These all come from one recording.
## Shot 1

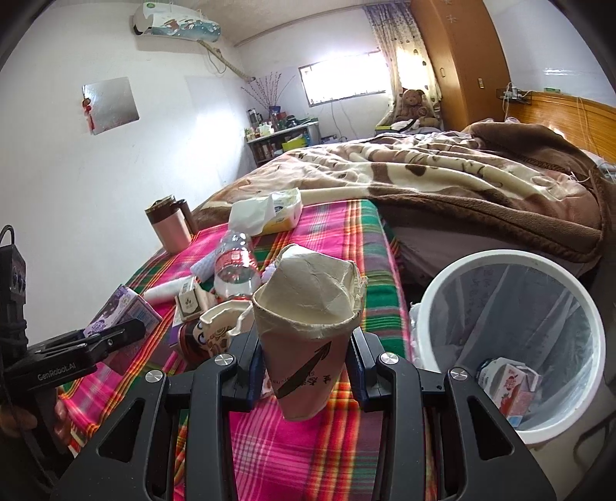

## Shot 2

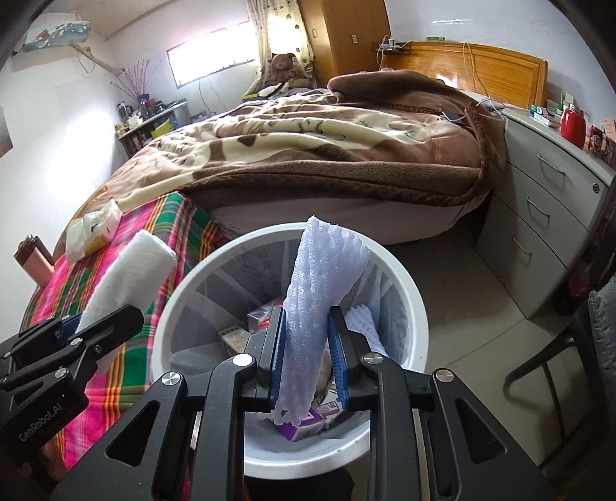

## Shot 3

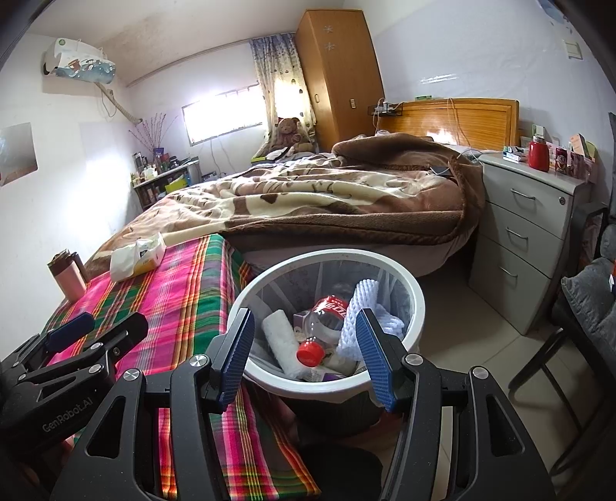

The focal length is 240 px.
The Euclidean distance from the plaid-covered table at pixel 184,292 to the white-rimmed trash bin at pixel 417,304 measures 35 cm.
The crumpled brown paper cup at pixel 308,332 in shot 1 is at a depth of 8 cm.
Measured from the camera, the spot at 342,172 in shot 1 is 88 cm away.
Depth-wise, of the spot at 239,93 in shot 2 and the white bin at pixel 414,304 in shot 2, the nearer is the white bin at pixel 414,304 in shot 2.
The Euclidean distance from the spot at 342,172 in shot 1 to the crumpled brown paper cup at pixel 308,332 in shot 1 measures 89 cm.
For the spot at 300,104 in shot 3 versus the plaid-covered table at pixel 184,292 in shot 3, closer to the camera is the plaid-covered table at pixel 184,292 in shot 3.
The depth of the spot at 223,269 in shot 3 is 43 cm.
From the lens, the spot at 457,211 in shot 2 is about 53 cm away.
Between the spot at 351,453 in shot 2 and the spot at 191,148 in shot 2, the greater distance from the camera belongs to the spot at 191,148 in shot 2.
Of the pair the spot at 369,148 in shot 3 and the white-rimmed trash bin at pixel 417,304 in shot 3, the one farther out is the spot at 369,148 in shot 3.
